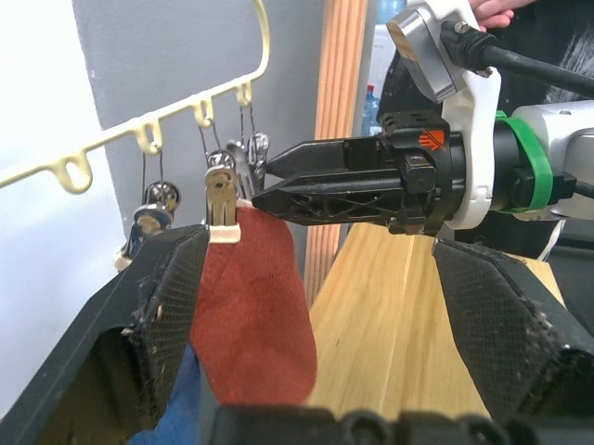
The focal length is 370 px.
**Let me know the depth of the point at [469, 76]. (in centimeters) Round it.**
15 cm

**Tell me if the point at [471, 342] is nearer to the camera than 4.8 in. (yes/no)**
yes

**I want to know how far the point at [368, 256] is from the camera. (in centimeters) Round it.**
50 cm

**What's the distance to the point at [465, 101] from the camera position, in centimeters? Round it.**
16 cm

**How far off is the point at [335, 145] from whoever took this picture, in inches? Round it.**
8 in

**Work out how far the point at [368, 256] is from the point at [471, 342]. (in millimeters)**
415 mm

